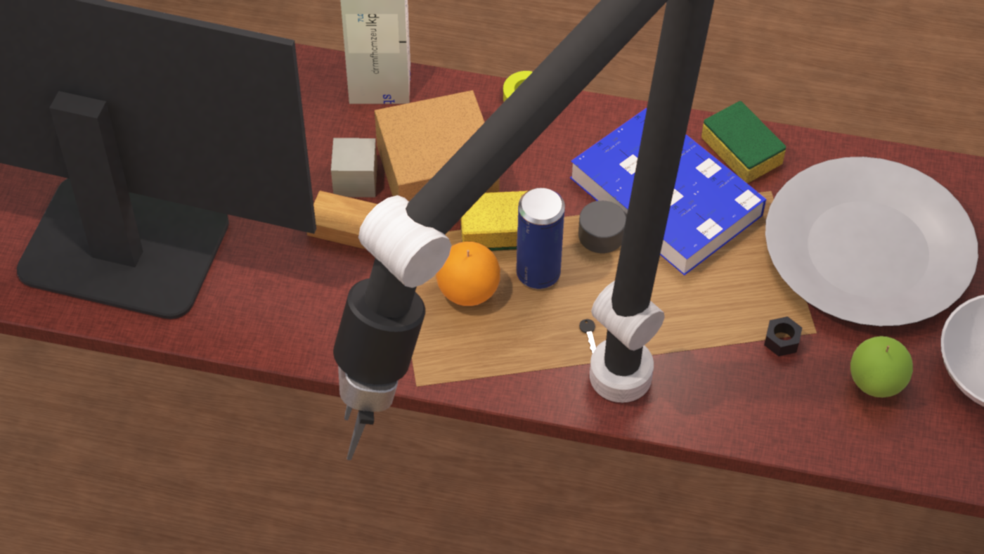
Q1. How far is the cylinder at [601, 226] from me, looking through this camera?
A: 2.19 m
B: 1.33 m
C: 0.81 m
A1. A: 2.19 m

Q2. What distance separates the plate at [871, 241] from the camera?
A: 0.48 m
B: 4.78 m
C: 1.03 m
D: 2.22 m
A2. D: 2.22 m

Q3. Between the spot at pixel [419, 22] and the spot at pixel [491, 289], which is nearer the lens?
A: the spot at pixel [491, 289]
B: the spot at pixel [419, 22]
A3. A: the spot at pixel [491, 289]

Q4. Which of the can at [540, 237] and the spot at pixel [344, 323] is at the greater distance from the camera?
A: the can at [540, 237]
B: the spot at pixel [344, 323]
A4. A: the can at [540, 237]

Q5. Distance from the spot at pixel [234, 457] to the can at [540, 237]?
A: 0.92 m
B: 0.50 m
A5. A: 0.92 m

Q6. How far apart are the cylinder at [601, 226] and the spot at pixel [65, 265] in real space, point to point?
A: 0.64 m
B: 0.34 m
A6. A: 0.64 m

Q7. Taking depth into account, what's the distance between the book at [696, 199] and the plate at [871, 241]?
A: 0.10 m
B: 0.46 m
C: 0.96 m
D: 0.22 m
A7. D: 0.22 m

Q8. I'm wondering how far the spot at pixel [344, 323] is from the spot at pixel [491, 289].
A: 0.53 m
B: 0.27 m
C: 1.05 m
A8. A: 0.53 m

